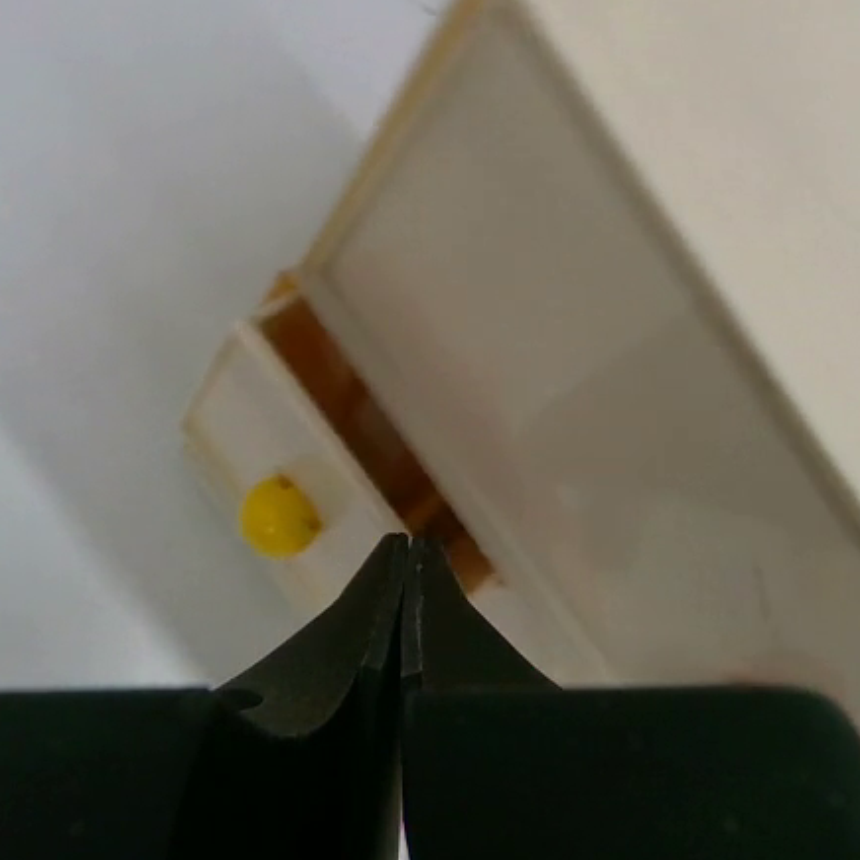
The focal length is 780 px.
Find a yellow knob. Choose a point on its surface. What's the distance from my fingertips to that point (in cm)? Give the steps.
Where the fingertips would meet: pixel (412, 548), depth ≈ 14.9 cm
Yellow knob: pixel (281, 521), depth ≈ 18.4 cm
Ahead = object depth - fingertip depth = 18.4 - 14.9 = 3.5 cm
Right of the fingertips ≈ -3.2 cm
Down from the fingertips ≈ -0.2 cm
Straight-line distance = sqrt(ahead^2 + right^2 + down^2) = sqrt(3.5^2 + (-3.2)^2 + (-0.2)^2) = 4.7 cm
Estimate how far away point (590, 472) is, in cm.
12.2
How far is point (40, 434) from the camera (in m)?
0.272
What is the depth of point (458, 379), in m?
0.133
